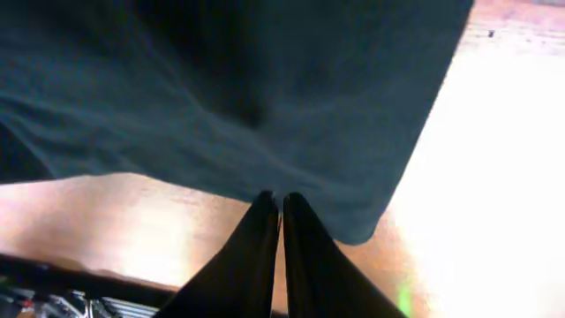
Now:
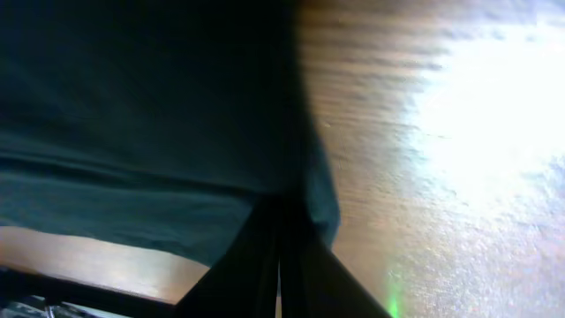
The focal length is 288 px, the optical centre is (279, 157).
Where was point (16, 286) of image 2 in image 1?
[59, 279]
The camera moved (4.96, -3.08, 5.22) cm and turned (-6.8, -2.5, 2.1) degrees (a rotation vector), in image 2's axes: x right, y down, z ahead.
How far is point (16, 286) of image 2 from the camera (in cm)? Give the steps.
Match in image 1: (59, 279)
Lens distortion: small
Corrected for the turn = (59, 279) rotated by (6.8, 2.5, -2.1) degrees = (90, 245)
Disparity in x = 90 − 16 = 74 px
Pixels from centre = 90 − 279 = -189 px
Depth = (focal length × move right − pixels from centre × move ahead) ÷ disparity = (288 × 4.96 − (-189) × 5.22) ÷ 74 = (1428.48 − (-986.58)) ÷ 74 = 2415.06 ÷ 74 = 32.6 cm
